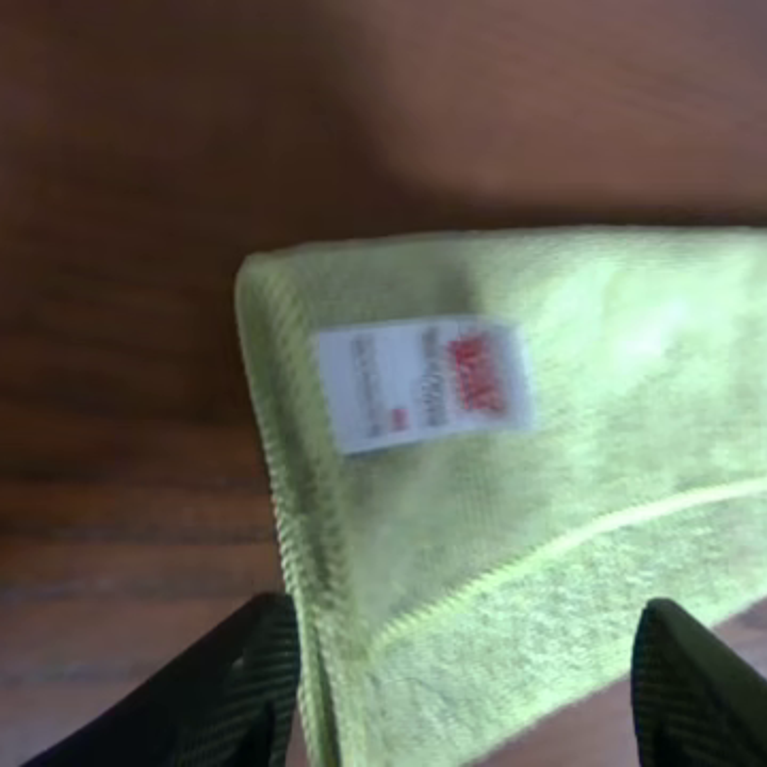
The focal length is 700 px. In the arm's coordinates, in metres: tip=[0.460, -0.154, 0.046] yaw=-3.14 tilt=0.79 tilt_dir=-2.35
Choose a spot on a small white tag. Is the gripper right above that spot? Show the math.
Small white tag: at (425, 376)
Spot straight below the gripper: (346, 584)
Offset right in the picture ≈ 0.011 m
Offset up in the picture ≈ 0.038 m
Picture right, in the arm's axes = (cos(yaw), sin(yaw)) = (cos(-3.14), sin(-3.14)) = (-1.000, -0.002)
Picture up, in the arm's axes = (-sin(yaw), cos(yaw)) = (0.002, -1.000)
Move = offset right × picture right + offset up × picture up = 0.011 × (-1.000, -0.002) + 0.038 × (0.002, -1.000) = (-0.011, -0.038) m
New position = tip + move = (0.460, -0.154) + (-0.011, -0.038) = (0.449, -0.192) m
Length of the move = √((-0.011)² + (-0.038)²) = 0.040 m
Lined up (within 0.02 m)? 0.040 ≥ 0.02, so no
